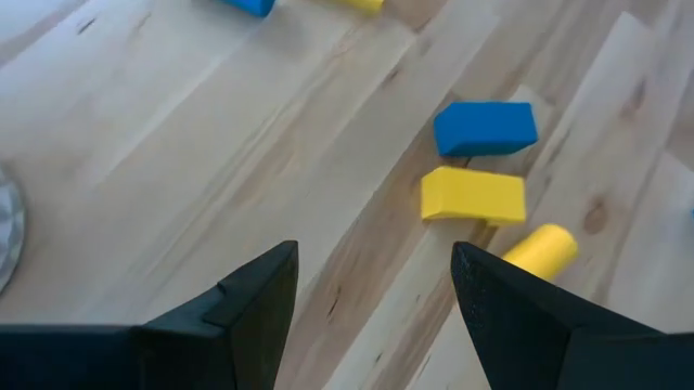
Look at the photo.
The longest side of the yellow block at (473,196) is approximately 7 cm.
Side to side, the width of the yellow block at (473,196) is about 3 cm.
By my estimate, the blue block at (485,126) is 23 cm from the camera.
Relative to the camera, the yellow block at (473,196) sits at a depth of 22 cm.
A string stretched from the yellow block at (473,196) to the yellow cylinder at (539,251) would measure 6 cm.
